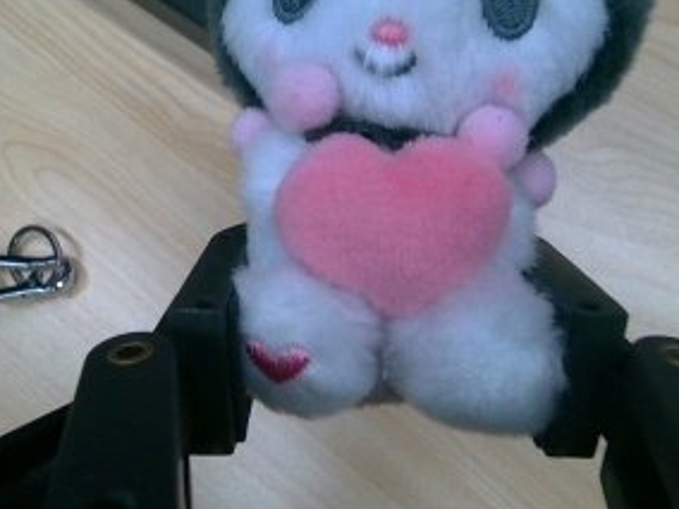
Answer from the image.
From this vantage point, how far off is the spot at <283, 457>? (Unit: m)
0.215 meters
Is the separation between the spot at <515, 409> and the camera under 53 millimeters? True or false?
False
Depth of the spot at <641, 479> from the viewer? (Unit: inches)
2.5 inches
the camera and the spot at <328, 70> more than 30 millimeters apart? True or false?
True
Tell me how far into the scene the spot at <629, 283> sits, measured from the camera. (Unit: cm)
21.6 centimeters
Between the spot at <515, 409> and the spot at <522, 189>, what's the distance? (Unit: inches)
1.2 inches
